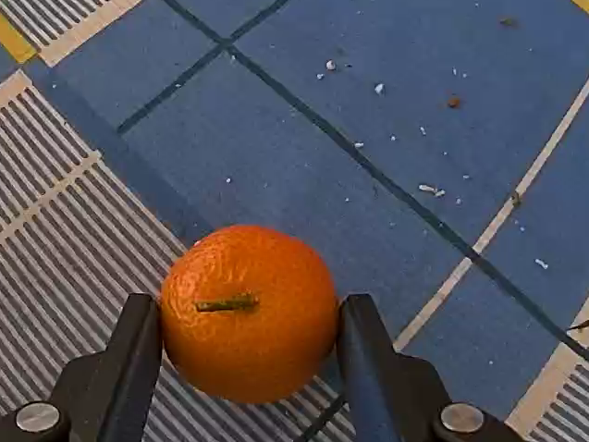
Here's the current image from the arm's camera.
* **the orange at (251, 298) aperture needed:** 1.4 inches
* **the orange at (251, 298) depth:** 4.3 inches
